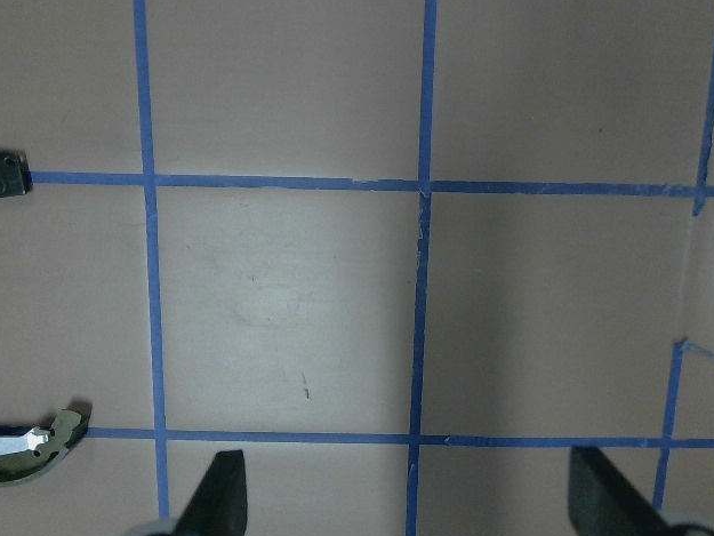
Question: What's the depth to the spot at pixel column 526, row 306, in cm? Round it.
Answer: Looks like 48 cm.

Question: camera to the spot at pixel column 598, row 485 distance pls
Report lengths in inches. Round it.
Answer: Around 5 in.

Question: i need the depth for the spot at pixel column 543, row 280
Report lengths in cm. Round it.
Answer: 48 cm, roughly.

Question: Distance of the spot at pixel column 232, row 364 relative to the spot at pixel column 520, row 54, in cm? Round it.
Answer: ~37 cm

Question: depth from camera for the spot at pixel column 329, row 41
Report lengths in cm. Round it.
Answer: The spot at pixel column 329, row 41 sits about 44 cm away.

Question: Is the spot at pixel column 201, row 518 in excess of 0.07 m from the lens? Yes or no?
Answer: yes

